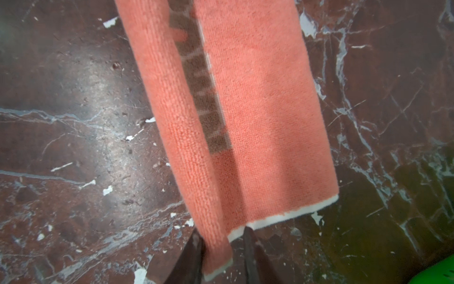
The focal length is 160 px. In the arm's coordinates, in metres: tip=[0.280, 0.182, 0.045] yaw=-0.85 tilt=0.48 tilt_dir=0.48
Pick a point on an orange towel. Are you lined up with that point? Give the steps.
Orange towel: at (245, 139)
Where the gripper would land: (219, 234)
Gap right in the image ≈ 0.021 m
Gap up in the image ≈ 0.053 m
Image right, in the arm's axes = (cos(yaw), sin(yaw)) = (cos(-0.85), sin(-0.85)) = (0.660, -0.751)
Image up, in the arm's axes = (-sin(yaw), cos(yaw)) = (0.751, 0.660)
Move = gap right * image right + gap up * image up = 0.021 * (0.660, -0.751) + 0.053 * (0.751, 0.660) = (0.054, 0.019) m
Target = tip + move = (0.280, 0.182) + (0.054, 0.019) = (0.334, 0.201) m
Distance to move = sqrt(0.054^2 + 0.019^2) = 0.057 m
Lined up (within 0.02 m)? 0.057 >= 0.02, so no
